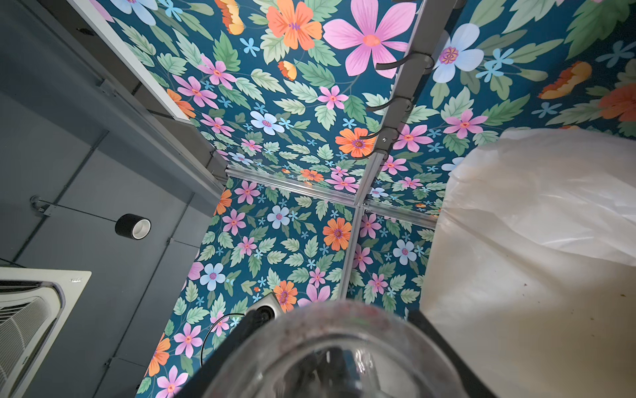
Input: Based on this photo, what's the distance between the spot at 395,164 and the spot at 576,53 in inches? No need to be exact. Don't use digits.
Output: fourteen inches
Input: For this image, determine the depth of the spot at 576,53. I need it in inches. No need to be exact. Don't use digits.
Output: eleven inches
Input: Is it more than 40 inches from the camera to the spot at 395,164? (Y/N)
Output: N
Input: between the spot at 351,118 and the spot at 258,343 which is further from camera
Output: the spot at 351,118
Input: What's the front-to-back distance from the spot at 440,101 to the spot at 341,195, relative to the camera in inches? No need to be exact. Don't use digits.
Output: eighteen inches
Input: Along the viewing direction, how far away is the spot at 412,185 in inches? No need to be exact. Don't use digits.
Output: twenty-seven inches
